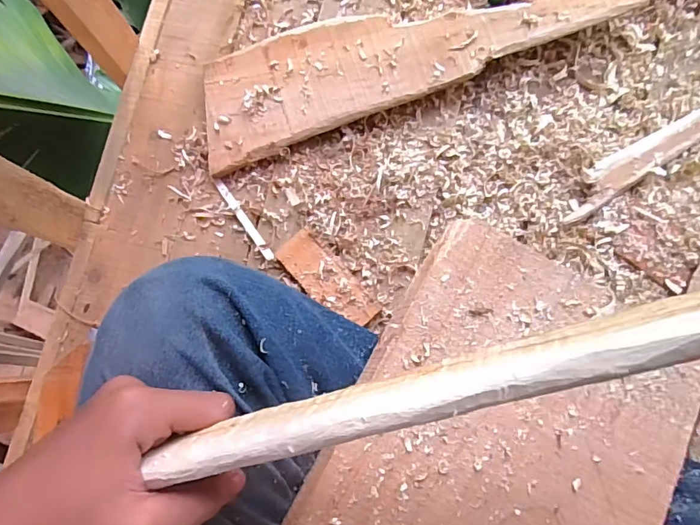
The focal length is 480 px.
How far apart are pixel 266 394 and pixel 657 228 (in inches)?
16.90

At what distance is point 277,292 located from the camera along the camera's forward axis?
293 mm

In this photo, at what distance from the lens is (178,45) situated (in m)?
0.54

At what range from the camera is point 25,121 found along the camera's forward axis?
80.8 centimetres

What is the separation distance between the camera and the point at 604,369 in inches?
5.68

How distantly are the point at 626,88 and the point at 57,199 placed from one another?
594mm

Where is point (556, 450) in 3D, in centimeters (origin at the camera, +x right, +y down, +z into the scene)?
(12.3, 11.2, 28.9)

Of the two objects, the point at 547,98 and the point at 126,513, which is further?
the point at 547,98

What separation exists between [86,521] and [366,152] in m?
0.42

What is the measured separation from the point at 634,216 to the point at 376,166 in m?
0.26

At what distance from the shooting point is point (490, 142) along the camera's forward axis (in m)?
0.52

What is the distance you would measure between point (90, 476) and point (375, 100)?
16.63 inches

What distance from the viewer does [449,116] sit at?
520mm

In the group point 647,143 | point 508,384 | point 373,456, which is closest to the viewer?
point 508,384

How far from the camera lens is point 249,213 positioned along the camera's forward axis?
20.25 inches

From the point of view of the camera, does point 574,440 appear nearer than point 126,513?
No

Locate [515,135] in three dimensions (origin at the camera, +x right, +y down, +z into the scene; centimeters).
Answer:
(17.2, -13.3, 51.6)

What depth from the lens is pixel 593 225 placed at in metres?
0.49

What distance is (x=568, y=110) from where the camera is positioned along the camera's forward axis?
521mm

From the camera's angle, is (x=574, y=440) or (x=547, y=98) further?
(x=547, y=98)

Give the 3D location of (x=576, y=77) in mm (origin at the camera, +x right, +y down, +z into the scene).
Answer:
(240, -197, 529)

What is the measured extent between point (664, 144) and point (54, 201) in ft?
1.99

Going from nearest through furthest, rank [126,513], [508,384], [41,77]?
1. [508,384]
2. [126,513]
3. [41,77]
